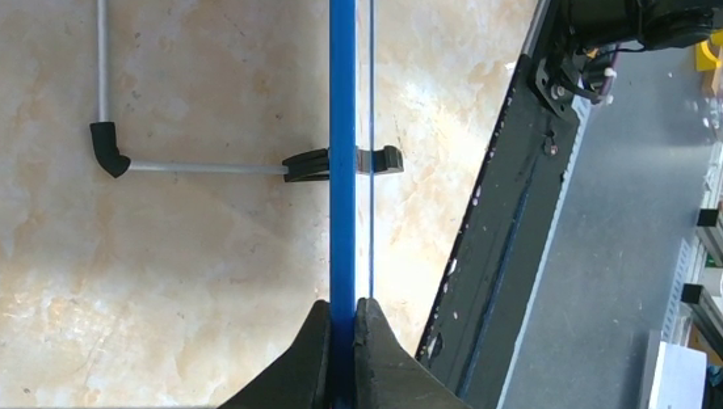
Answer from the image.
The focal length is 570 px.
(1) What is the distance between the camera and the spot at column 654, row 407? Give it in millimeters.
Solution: The distance from the camera to the spot at column 654, row 407 is 706 millimeters.
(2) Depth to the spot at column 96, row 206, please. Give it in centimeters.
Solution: In this image, the depth of the spot at column 96, row 206 is roughly 25.9 centimeters.
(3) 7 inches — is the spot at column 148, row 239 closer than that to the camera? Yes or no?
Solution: No
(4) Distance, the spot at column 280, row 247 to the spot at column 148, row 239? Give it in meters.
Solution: The Euclidean distance from the spot at column 280, row 247 to the spot at column 148, row 239 measures 0.080 meters.
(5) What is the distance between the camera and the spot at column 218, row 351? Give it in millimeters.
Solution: From where the picture was taken, the spot at column 218, row 351 is about 304 millimeters away.
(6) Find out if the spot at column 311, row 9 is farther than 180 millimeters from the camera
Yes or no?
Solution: Yes
